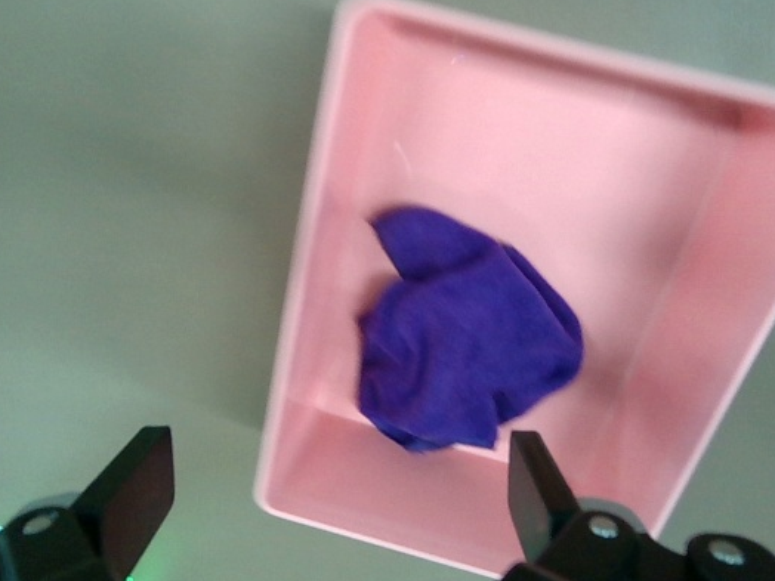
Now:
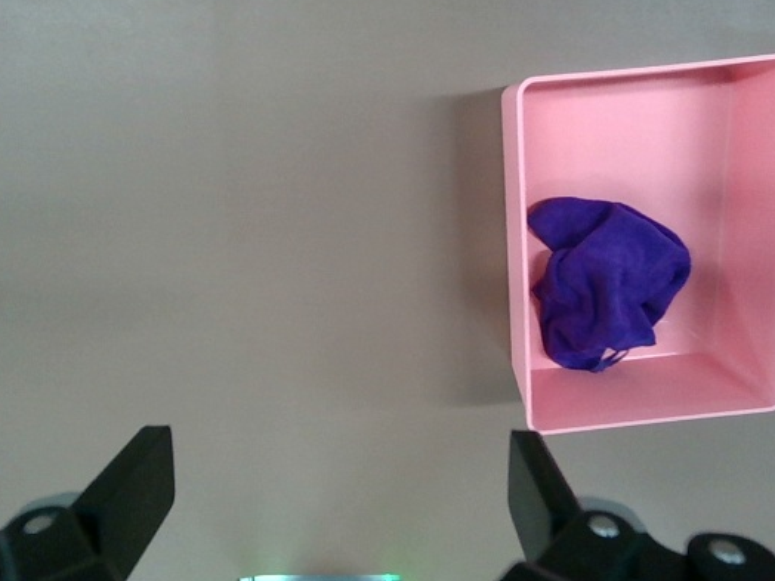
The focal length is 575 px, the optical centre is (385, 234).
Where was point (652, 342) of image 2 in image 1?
[490, 445]
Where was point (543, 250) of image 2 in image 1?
[386, 270]
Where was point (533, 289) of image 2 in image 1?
[358, 315]
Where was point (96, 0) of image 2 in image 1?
out of view
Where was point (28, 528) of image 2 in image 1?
on the gripper
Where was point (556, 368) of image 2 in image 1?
[365, 426]
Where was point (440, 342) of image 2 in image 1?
[226, 337]
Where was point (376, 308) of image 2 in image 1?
[153, 265]
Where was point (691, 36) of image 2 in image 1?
[702, 38]
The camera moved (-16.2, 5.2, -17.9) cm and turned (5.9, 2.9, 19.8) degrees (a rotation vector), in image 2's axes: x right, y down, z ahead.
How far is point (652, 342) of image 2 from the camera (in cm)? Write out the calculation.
Match in image 1: (490, 445)
Lens distortion: small
With the camera's turn undone = (490, 445) rotated by (-5.9, -2.9, -19.8) degrees = (542, 466)
Parallax in y = 466 - 342 = 124 px
Pixels from centre = 466 - 234 = 232 px
Depth = (focal length * move down - pixels from centre * move ahead) / parallax = (575 * 5.2 - 232 * (-17.9)) / 124 = (2990 - (-4152.8)) / 124 = 7142.8 / 124 = 57.6 cm
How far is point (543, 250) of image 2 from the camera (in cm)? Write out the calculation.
Match in image 1: (386, 270)
Lens distortion: small
With the camera's turn undone = (386, 270) rotated by (-5.9, -2.9, -19.8) degrees = (380, 331)
Parallax in x = 380 - 543 = -163 px
Pixels from centre = 380 - 385 = -5 px
Depth = (focal length * move right - pixels from centre * move ahead) / parallax = (575 * (-16.2) - (-5) * (-17.9)) / (-163) = (-9315 - 89.5) / (-163) = -9404.5 / (-163) = 57.7 cm
